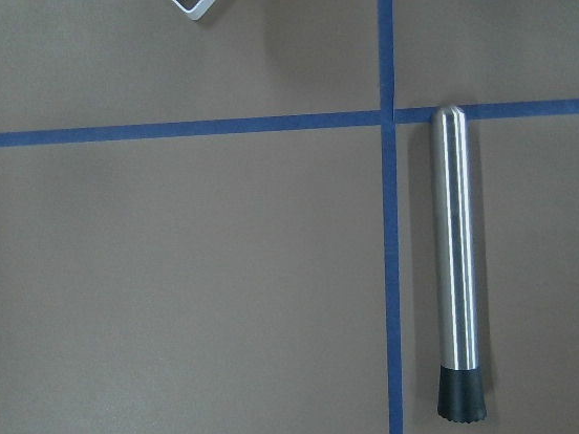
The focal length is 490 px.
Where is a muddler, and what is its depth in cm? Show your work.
Position in the image: (454, 260)
Endpoints: (442, 107), (462, 422)
Apparent size = sqrt((462 - 442)**2 + (422 - 107)**2) = 316 px
Actual size ~ 21.1 cm
Distance = focal length * actual size / apparent size = 490 * 21.1 / 316 = 32.7 cm
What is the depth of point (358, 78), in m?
0.333
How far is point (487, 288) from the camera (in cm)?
34.3
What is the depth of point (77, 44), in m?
0.344
